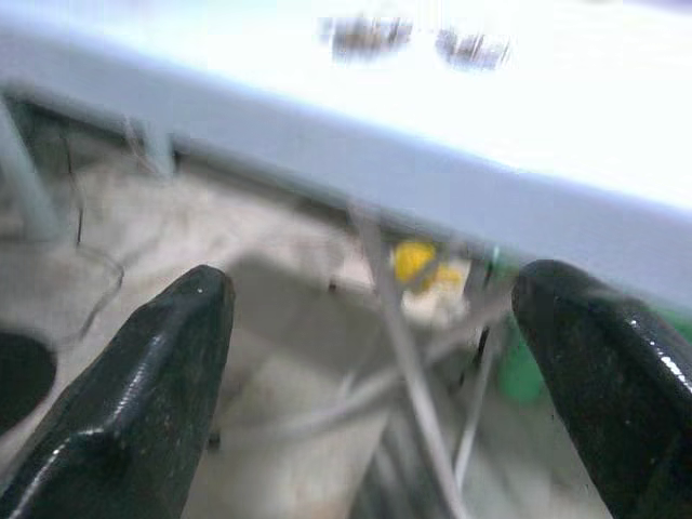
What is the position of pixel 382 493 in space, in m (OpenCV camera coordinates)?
(0.075, 0.448, 0.811)

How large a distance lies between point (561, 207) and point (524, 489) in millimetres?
864

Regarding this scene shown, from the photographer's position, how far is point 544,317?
8.8cm

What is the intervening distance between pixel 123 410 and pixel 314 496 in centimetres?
85.7

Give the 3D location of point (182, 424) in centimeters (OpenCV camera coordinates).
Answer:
(-2.5, 2.7, 6.9)

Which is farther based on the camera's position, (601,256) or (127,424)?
(601,256)

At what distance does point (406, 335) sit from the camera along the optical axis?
0.504m

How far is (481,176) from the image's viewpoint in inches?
6.68

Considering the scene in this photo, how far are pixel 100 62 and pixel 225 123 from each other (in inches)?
3.34

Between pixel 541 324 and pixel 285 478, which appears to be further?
pixel 285 478

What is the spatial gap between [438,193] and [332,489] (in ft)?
2.575

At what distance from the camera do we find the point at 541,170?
163 mm

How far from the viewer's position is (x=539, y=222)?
164 millimetres

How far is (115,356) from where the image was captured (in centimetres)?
6.4

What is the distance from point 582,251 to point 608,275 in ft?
0.041

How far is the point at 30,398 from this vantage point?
2.804ft

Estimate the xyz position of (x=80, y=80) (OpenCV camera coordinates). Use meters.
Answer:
(-0.145, -0.096, 0.242)

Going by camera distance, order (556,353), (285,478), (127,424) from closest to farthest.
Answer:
1. (127,424)
2. (556,353)
3. (285,478)

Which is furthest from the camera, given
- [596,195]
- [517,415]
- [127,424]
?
[517,415]

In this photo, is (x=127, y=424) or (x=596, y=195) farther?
(x=596, y=195)

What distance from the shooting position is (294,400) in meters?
0.928

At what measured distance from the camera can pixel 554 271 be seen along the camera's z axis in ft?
0.296
